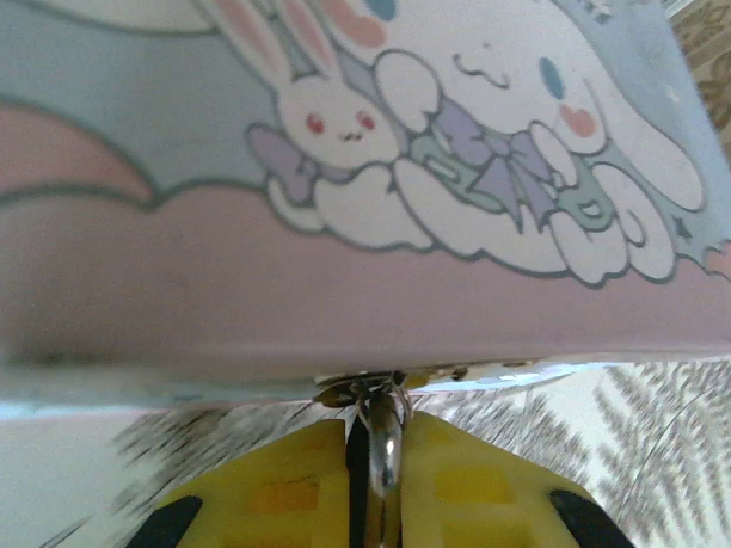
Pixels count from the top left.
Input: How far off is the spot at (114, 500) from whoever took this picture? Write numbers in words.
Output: nine centimetres
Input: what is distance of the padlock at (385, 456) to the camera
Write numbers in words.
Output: seven centimetres
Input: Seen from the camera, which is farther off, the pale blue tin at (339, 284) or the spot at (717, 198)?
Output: the spot at (717, 198)
